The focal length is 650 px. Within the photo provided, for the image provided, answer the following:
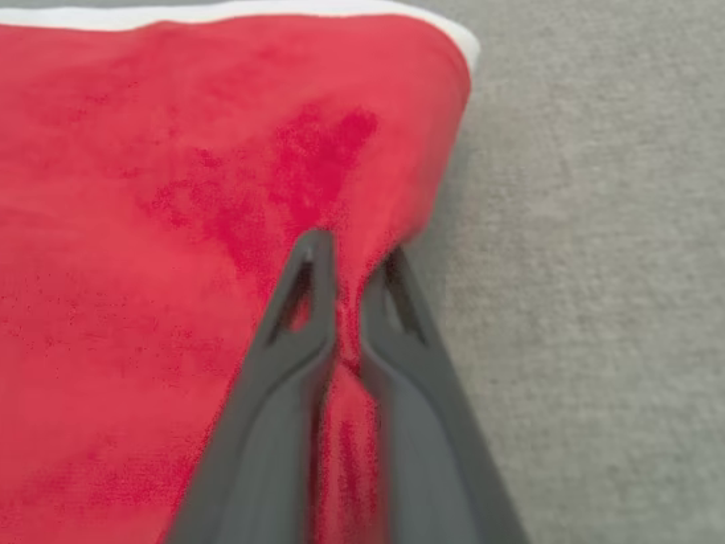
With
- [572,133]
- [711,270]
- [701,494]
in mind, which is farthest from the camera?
[572,133]

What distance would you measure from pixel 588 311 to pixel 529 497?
0.126 ft

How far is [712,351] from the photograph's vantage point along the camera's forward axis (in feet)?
0.399

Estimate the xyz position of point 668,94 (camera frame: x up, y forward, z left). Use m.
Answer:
(0.045, 0.161, -0.078)

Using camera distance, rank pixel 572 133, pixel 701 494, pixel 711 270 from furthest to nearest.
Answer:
pixel 572 133
pixel 711 270
pixel 701 494

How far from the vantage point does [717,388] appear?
0.118 m

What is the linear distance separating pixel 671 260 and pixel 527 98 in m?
0.061

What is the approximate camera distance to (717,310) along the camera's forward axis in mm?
126

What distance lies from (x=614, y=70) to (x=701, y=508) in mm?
112

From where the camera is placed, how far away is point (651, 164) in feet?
0.488

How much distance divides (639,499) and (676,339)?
3.1 cm

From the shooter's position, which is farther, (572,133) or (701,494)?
(572,133)

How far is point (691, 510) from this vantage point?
0.108 meters

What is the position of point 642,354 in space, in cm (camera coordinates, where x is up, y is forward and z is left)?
(-1.5, 12.4, -5.2)

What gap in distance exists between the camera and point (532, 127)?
0.163 metres

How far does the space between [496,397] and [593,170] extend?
6.2cm

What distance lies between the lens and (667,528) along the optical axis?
107mm

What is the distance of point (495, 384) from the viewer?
126 millimetres

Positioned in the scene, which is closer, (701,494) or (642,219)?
(701,494)

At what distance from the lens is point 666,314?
0.416 feet

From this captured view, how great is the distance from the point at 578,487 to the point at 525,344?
2.8 cm

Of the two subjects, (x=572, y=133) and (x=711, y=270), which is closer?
(x=711, y=270)

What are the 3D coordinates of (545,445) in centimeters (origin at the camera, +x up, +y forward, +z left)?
(-3.0, 11.8, -3.2)
